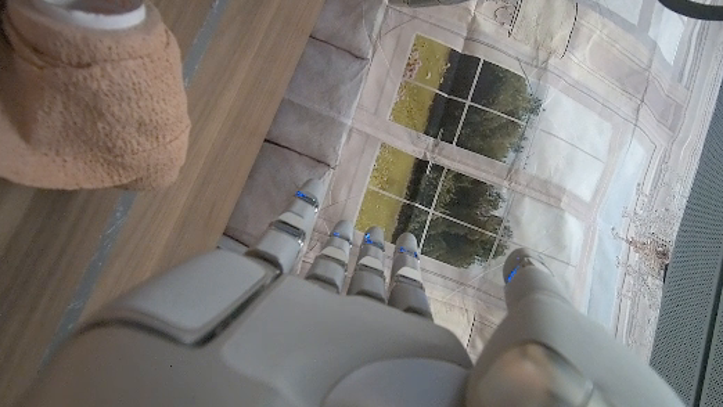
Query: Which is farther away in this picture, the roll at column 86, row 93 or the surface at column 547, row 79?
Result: The surface at column 547, row 79
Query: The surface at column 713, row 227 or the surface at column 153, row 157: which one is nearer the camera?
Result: The surface at column 153, row 157
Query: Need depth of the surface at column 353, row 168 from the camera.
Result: 54.7 cm
